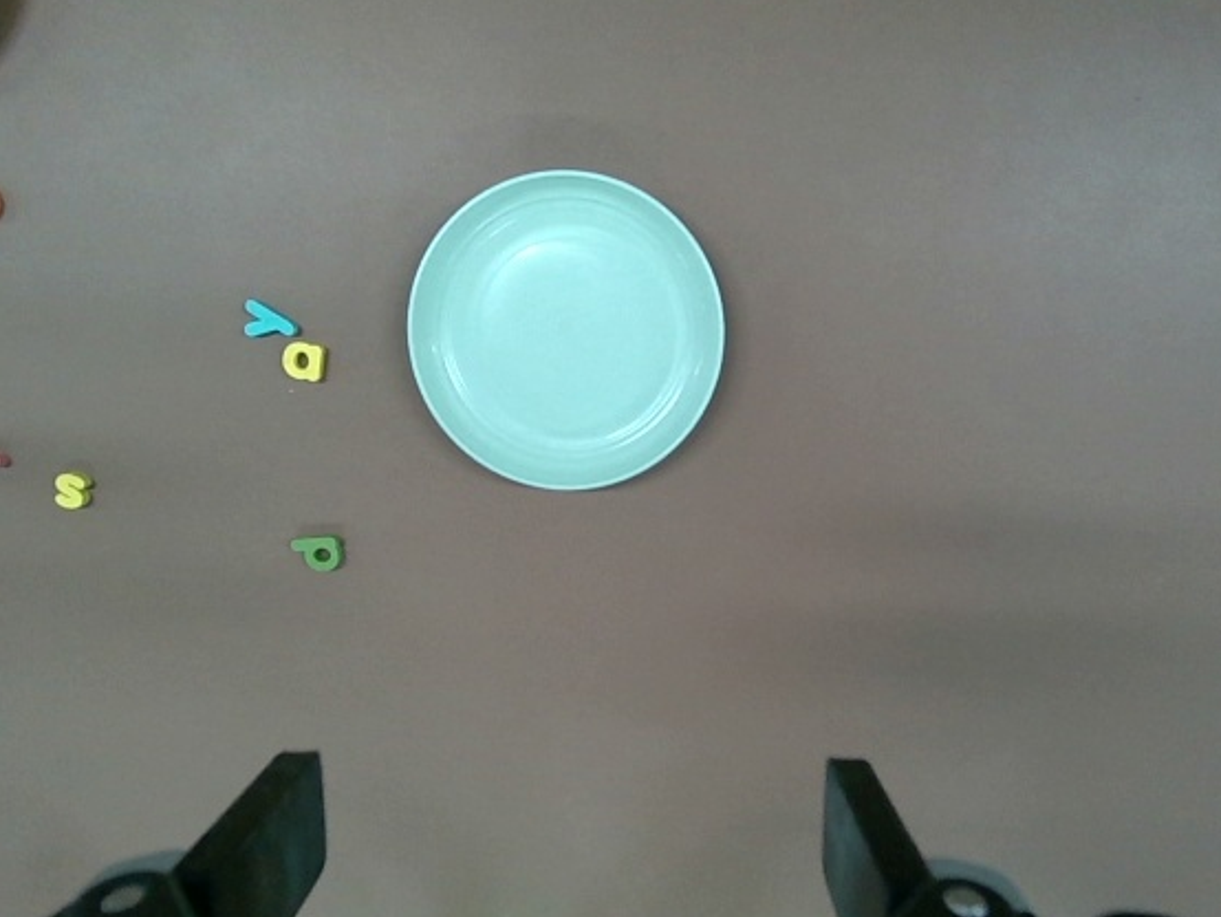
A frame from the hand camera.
[request] Before I pick it up, is the green plate wider than 9cm?
[reply] yes
